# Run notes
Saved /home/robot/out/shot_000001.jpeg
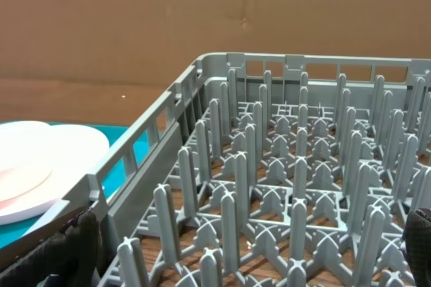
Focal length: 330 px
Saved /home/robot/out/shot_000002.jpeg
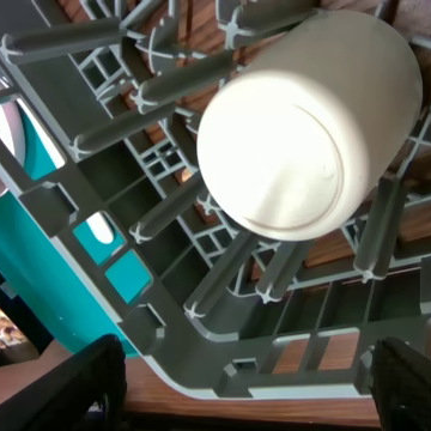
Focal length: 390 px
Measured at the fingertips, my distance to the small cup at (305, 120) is 0.063 metres.
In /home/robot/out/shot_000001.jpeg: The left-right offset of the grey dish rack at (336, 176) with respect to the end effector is 0.098 metres right.
